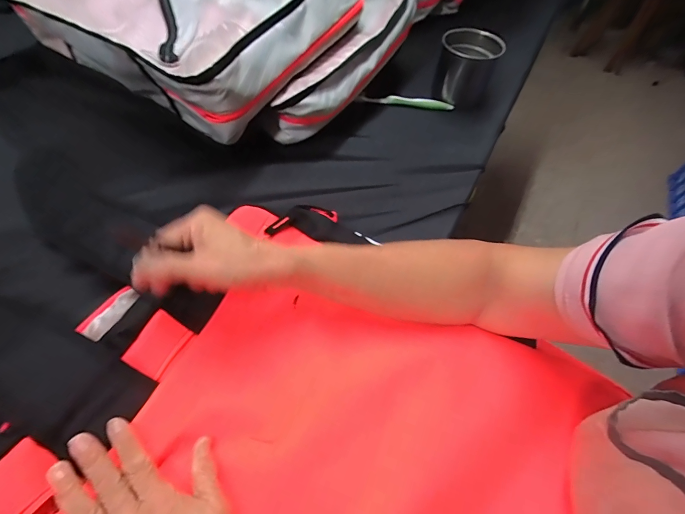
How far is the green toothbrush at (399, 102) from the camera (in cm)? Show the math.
Edge pixels: (358, 96), (454, 107)
Real size across the view ≈ 17.4 cm
Size in pixels = sqrt((454 - 358)^2 + (107 - 96)^2) = 97 px
Focal length ≈ 340 px
Depth = focal length * real size / size in pixels = 340 * 17.4 / 97 = 61.0 cm
